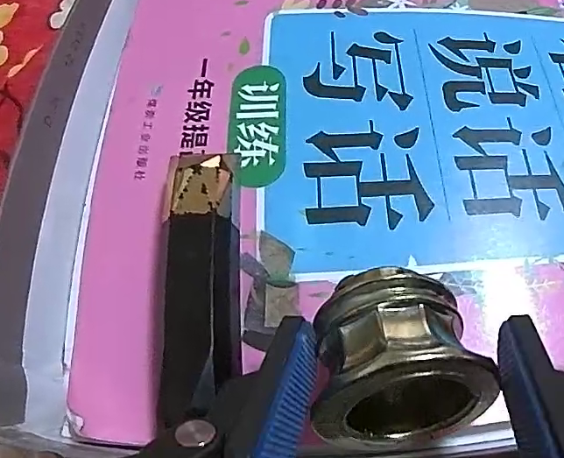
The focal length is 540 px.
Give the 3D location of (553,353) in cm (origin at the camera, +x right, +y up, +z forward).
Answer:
(7.8, -3.8, 14.0)

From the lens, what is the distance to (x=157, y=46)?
20.2 cm

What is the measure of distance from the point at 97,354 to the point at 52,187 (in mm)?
54

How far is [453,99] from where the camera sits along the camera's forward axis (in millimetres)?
182

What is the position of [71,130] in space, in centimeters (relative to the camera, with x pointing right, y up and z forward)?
(-7.4, 3.2, 17.5)

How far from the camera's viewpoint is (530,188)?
16.4 cm

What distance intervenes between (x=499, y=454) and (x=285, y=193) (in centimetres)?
10.0

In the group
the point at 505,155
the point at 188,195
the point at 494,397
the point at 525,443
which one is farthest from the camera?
the point at 505,155

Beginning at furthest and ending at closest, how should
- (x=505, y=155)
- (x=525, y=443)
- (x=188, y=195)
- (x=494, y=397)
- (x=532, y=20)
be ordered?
(x=532, y=20)
(x=505, y=155)
(x=188, y=195)
(x=494, y=397)
(x=525, y=443)

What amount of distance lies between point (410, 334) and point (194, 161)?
0.263 ft

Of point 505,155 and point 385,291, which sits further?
point 505,155

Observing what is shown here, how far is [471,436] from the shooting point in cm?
13.1

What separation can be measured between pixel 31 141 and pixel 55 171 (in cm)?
1.4

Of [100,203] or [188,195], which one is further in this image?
[100,203]

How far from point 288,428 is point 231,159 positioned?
8.4cm

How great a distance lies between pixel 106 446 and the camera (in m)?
0.132

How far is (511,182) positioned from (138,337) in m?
0.128

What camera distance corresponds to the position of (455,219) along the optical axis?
161 mm

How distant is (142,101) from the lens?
0.624 ft

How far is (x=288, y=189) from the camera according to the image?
0.560 ft

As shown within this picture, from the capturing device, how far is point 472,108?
180mm

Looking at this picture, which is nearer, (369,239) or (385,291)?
(385,291)

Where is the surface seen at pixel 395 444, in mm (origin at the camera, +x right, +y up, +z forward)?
(25, -52, 120)
